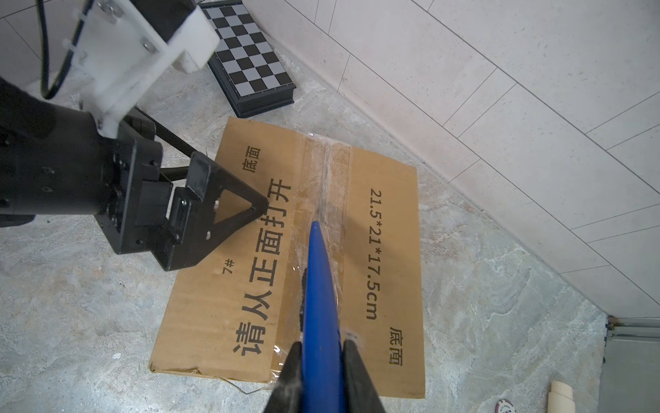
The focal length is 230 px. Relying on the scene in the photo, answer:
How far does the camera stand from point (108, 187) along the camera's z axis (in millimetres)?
135

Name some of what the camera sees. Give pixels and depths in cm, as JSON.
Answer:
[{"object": "express box", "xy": [393, 214], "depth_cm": 23.5}]

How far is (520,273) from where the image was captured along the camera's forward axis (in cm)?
48.1

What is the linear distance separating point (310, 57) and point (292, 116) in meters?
0.173

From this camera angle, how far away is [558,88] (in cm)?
33.5

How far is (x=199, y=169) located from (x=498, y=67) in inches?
18.12

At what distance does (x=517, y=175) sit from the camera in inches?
17.50

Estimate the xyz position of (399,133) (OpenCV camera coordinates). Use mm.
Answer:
(188, -194, 536)

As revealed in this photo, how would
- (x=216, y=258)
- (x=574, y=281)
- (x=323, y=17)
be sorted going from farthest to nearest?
1. (x=574, y=281)
2. (x=323, y=17)
3. (x=216, y=258)

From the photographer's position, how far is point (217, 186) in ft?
0.466

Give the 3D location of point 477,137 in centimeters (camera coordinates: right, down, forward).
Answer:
(30.6, -15.4, 44.3)

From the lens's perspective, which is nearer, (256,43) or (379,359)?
(379,359)

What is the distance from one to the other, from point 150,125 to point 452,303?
1.611 ft

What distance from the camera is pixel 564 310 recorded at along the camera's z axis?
1.558 feet

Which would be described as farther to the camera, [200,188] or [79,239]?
[79,239]

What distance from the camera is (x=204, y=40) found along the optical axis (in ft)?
0.469

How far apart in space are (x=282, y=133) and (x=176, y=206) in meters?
0.133

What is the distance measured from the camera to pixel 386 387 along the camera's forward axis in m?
0.183
